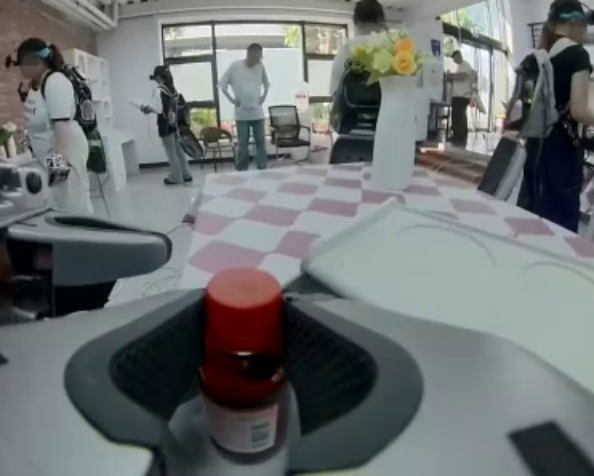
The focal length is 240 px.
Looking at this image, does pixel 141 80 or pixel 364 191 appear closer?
pixel 364 191

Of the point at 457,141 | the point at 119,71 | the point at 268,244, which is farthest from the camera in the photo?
the point at 457,141

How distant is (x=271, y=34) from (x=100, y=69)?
10.173 ft

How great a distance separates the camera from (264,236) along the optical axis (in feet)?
1.161

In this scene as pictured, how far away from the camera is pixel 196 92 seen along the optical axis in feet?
11.874

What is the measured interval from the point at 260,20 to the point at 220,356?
4957mm

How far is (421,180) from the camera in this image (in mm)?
580

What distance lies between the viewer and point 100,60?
220.3cm

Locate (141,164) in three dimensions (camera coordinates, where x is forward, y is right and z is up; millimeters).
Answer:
(3755, -2878, 1266)

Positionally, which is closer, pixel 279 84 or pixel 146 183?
pixel 146 183

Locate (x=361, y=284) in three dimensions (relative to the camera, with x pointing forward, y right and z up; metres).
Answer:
(0.155, 0.039, -0.029)

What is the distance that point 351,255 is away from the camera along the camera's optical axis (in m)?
0.180

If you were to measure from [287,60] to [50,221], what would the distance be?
4732mm

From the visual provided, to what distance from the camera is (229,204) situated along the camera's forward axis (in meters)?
0.444

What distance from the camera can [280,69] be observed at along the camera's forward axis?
3688mm

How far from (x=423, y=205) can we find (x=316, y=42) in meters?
4.709

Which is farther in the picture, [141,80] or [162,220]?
[141,80]

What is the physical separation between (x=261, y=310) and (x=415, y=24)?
19.747ft

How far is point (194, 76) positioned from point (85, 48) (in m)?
2.019

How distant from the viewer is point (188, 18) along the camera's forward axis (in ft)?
9.063

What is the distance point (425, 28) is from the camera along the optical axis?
145.16 inches

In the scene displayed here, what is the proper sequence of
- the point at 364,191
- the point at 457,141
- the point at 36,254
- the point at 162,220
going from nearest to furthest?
the point at 36,254 → the point at 364,191 → the point at 162,220 → the point at 457,141

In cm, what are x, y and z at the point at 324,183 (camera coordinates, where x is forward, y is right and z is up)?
(55.8, 6.5, 12.3)
